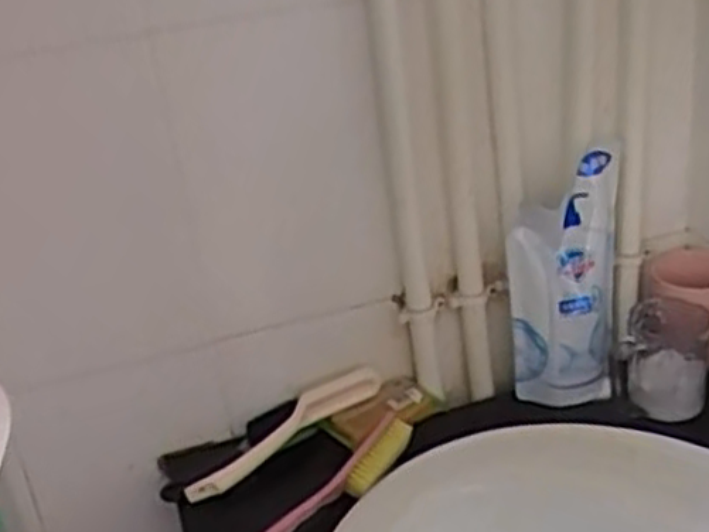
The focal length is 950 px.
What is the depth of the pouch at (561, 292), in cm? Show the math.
Edges: (586, 150), (578, 405)
Actual size across the view ≈ 24.5 cm
Size in the image = sqrt((586 - 578)^2 + (405 - 150)^2) = 255 px
Depth = focal length * actual size / size in the image = 950 * 24.5 / 255 = 91.3 cm
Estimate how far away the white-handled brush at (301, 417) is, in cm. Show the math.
Edges: (183, 493), (375, 370)
Actual size across the view ≈ 22.1 cm
Size in the image = sqrt((375 - 183)^2 + (493 - 370)^2) = 228 px
Depth = focal length * actual size / size in the image = 950 * 22.1 / 228 = 92.1 cm
